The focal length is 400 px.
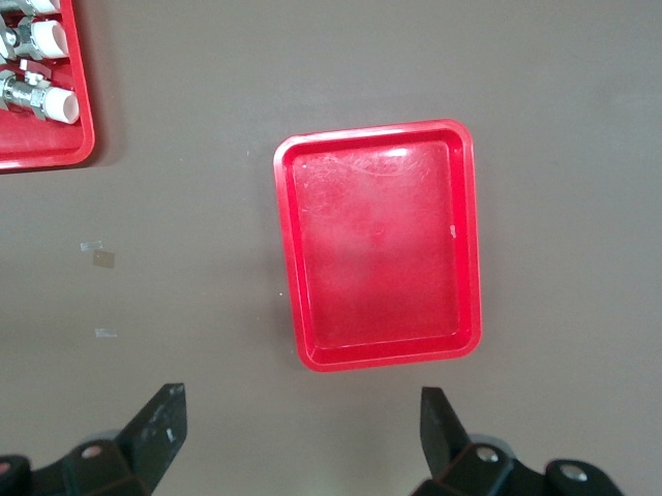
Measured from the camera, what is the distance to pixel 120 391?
0.60 m

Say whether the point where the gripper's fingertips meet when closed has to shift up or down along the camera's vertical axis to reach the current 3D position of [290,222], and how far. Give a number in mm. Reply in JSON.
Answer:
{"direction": "up", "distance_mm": 96}

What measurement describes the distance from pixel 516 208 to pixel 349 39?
32.6 centimetres

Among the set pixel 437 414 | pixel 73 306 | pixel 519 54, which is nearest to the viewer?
pixel 437 414

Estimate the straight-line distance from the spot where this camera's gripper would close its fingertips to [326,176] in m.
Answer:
0.42

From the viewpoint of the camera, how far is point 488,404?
2.010 feet

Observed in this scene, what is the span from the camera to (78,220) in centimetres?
56.2

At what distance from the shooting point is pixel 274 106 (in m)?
0.54

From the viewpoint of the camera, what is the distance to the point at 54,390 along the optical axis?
604 mm

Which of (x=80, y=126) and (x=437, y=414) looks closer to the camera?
(x=437, y=414)

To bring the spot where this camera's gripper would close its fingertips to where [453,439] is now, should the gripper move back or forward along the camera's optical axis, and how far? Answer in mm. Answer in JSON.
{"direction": "back", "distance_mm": 49}

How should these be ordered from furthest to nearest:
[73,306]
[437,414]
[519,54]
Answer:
[73,306] → [519,54] → [437,414]

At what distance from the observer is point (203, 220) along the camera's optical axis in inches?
22.21

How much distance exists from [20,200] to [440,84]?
1.983ft

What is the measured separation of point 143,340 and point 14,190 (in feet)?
0.90

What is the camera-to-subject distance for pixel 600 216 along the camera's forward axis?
56.8cm

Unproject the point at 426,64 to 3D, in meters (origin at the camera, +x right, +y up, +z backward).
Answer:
(0.124, 0.248, -0.532)

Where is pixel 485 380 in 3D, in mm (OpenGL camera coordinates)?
(231, -200, -606)

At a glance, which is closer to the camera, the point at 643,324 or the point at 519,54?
the point at 519,54

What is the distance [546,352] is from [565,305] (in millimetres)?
77

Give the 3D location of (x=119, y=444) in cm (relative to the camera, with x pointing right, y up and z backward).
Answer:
(-6.1, -5.6, -11.4)

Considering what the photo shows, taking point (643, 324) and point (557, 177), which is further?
point (643, 324)

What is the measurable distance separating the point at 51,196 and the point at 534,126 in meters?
0.68

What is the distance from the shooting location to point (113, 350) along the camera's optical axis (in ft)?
1.95

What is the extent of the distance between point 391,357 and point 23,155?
57.6 centimetres

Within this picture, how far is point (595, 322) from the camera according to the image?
59.3cm

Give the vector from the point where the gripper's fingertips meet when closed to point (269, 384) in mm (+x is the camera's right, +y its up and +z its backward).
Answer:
(-86, -145, -441)
